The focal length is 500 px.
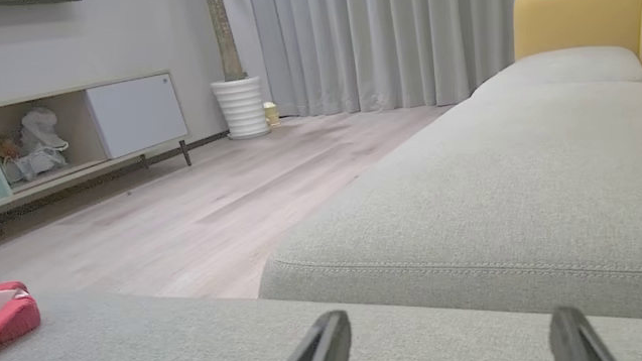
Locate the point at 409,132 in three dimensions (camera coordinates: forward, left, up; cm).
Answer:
(296.3, -51.2, 28.1)

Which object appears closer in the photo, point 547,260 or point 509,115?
point 547,260

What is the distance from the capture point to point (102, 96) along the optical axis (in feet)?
8.657

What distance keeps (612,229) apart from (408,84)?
349.6cm

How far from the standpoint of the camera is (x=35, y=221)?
2466 mm

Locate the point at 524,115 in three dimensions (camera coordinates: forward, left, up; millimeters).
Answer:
(929, -382, 130)

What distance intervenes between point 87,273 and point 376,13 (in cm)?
278.1

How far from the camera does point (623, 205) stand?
0.470 metres

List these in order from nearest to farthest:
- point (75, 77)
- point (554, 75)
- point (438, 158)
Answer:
1. point (438, 158)
2. point (554, 75)
3. point (75, 77)

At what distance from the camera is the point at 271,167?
266.5cm

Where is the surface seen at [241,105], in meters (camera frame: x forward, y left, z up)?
(3.659, 0.495, 0.472)

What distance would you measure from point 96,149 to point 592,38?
2395 mm

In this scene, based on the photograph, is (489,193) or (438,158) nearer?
(489,193)

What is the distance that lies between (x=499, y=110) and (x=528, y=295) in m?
0.669

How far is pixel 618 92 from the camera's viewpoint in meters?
1.070

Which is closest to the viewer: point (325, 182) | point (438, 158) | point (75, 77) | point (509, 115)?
point (438, 158)

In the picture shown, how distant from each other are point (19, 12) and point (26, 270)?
55.61 inches

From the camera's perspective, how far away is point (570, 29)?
7.882 feet

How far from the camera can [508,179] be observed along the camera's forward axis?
0.583m

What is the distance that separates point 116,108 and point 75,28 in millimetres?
552

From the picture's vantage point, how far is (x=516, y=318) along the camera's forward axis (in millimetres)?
312

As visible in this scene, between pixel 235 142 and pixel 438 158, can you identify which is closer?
pixel 438 158

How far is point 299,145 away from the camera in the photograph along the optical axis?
3143 millimetres
